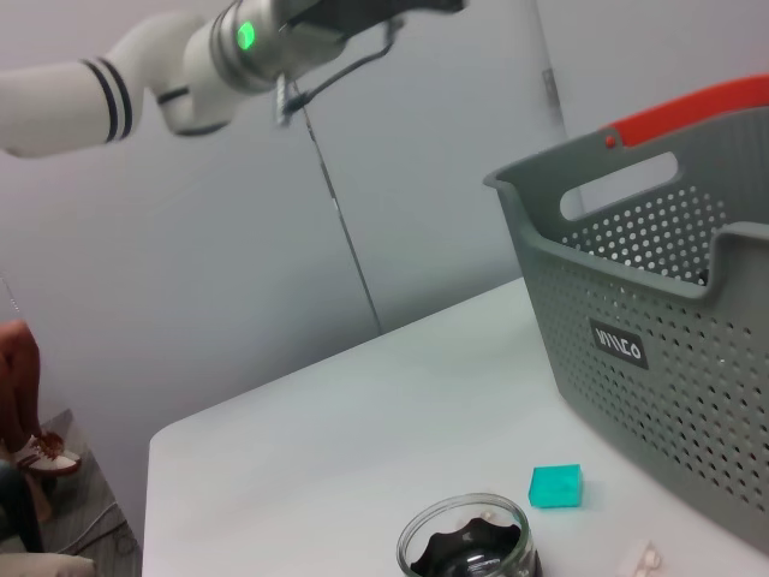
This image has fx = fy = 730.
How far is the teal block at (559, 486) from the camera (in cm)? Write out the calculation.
True span ≈ 3.6 cm
Endpoints: (529, 488), (582, 485)
Span in pixels = √((582 − 529)² + (488 − 485)²) = 53 px
Depth = focal length × true span ÷ span in pixels = 730 × 3.6 ÷ 53 = 49.6 cm
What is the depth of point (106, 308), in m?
0.907
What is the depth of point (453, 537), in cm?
45.3
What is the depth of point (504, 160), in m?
0.936
